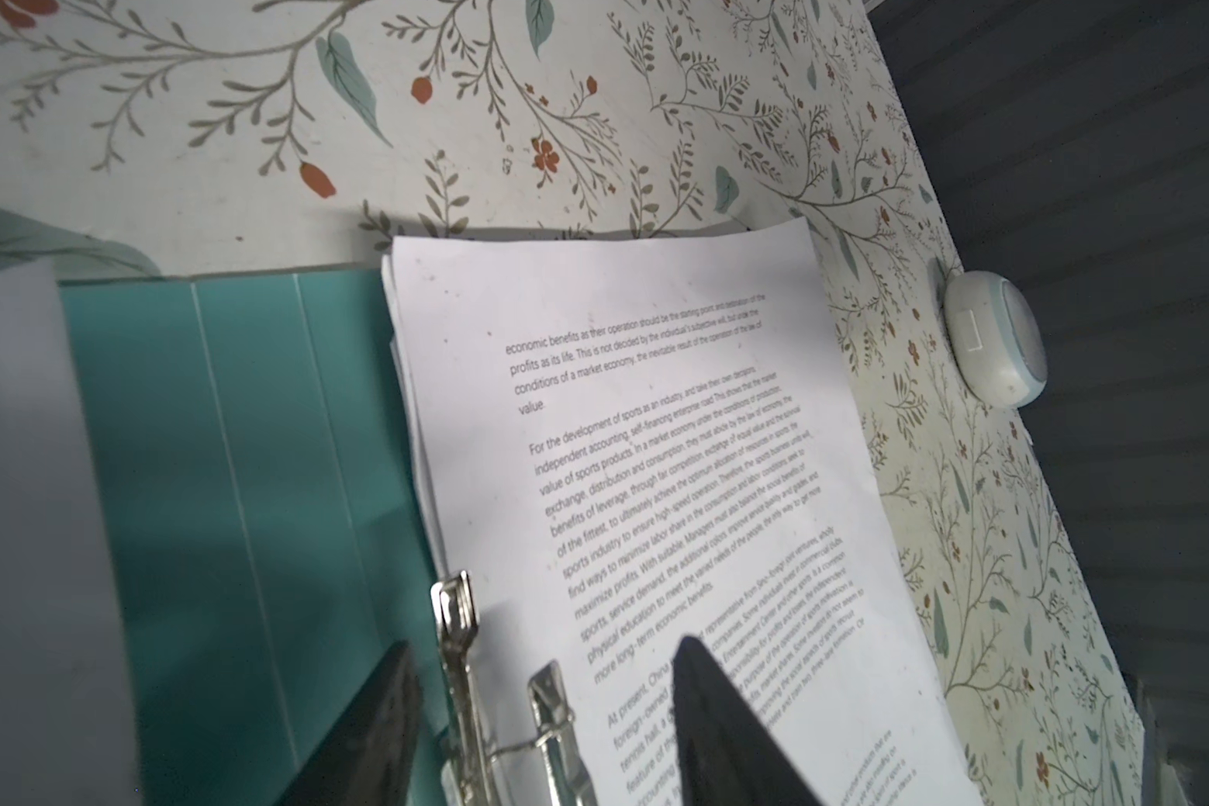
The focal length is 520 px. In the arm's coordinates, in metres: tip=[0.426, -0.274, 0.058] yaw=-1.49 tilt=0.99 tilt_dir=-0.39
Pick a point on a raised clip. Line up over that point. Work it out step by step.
Raised clip: pixel (459, 630)
Where the gripper would land: (467, 658)
Error right in the picture ≈ -0.004 m
Error up in the picture ≈ 0.006 m
Picture right, in the arm's axes = (cos(yaw), sin(yaw)) = (cos(-1.49), sin(-1.49)) = (0.081, -0.997)
Picture up, in the arm's axes = (-sin(yaw), cos(yaw)) = (0.997, 0.081)
Move = error right × picture right + error up × picture up = -0.004 × (0.081, -0.997) + 0.006 × (0.997, 0.081) = (0.006, 0.004) m
Target = tip + move = (0.426, -0.274) + (0.006, 0.004) = (0.432, -0.270) m
Distance to move = √(0.006² + 0.004²) = 0.007 m
Already lined up (within 0.02 m)? 0.007 < 0.02, so yes
